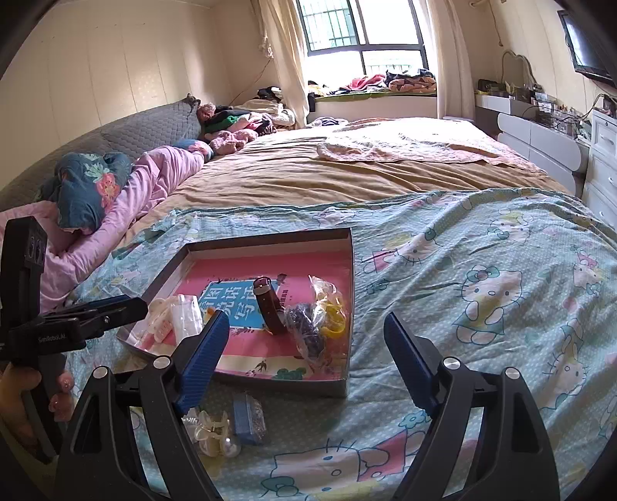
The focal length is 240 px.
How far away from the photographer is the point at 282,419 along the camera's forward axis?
0.17 meters

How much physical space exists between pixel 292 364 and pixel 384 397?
0.310ft

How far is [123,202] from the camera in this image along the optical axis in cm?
64.7

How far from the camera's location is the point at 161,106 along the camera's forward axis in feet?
4.90

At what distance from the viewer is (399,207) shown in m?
0.41

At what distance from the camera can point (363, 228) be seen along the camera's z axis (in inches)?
14.93

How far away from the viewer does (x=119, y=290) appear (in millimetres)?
395

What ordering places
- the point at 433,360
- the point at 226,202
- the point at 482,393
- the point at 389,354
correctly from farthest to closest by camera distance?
the point at 226,202
the point at 389,354
the point at 433,360
the point at 482,393

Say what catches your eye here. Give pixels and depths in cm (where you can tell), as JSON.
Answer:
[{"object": "window", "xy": [362, 39]}, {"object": "cartoon-cat sheet", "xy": [482, 269], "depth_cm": 23.9}]

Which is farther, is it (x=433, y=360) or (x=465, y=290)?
(x=465, y=290)

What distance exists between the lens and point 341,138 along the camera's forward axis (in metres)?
1.01

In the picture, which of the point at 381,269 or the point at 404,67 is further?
the point at 404,67

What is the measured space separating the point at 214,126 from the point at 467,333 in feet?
7.45

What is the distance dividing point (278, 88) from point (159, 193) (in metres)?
2.16

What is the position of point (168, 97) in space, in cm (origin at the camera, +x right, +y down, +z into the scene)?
(-130.7, -149.0, 159.9)

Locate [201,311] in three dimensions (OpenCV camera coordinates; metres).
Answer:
(-0.143, 0.079, 0.295)

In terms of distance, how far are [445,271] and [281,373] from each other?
0.736 ft

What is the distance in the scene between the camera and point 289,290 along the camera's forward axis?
30.2 cm
